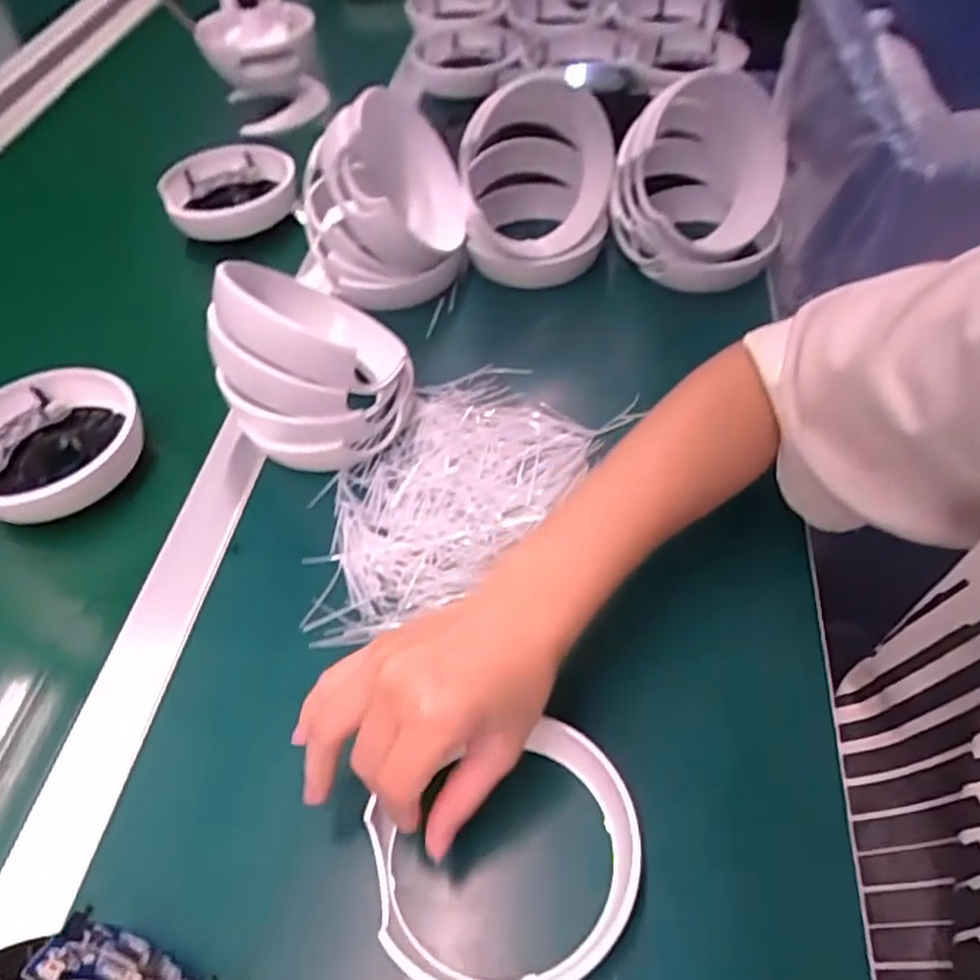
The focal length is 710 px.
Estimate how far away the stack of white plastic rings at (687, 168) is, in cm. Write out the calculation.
Edges: (699, 70), (699, 294)
Actual span ~ 17.1 cm
Span in the image = 294 - 70 = 224 px
Depth = focal length * actual span / span in the image = 710 * 17.1 / 224 = 54.2 cm
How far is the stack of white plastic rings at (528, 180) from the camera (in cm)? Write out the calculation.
Edges: (538, 71), (538, 289)
Actual span ~ 17.0 cm
Span in the image = 289 - 71 = 218 px
Depth = focal length * actual span / span in the image = 710 * 17.0 / 218 = 55.4 cm
